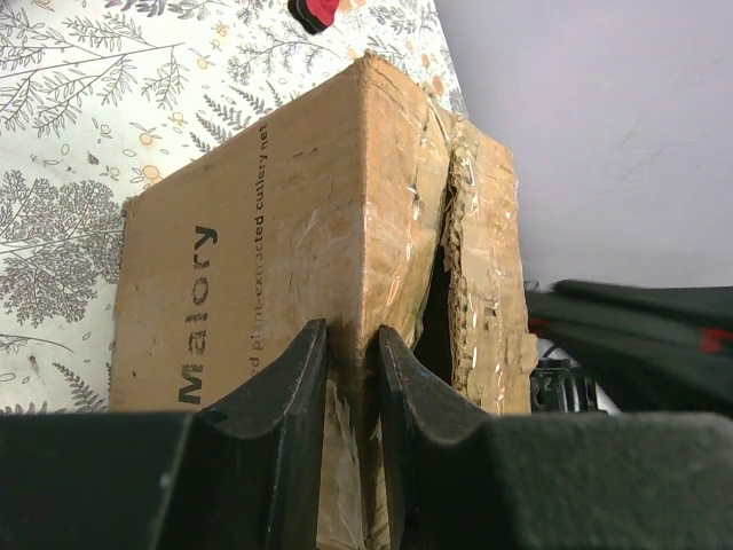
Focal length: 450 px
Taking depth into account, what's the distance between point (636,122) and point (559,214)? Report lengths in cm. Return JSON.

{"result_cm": 16.9}

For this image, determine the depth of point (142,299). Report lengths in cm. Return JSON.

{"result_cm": 24.8}

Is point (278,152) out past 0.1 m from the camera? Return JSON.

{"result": true}

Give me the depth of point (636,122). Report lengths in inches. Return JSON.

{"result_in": 24.6}

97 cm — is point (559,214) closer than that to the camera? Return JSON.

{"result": true}

